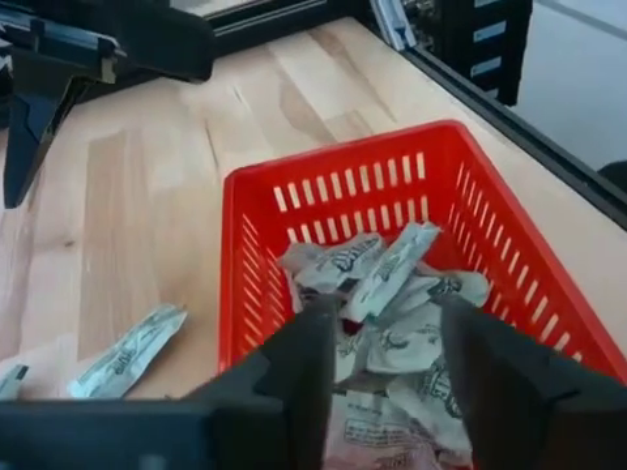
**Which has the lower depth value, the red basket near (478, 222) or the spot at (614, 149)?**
the red basket near (478, 222)

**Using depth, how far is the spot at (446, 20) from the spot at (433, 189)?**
362 millimetres

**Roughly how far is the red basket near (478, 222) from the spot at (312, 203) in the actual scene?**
79 millimetres

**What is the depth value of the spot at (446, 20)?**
477 millimetres

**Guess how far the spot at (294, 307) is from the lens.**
200 millimetres

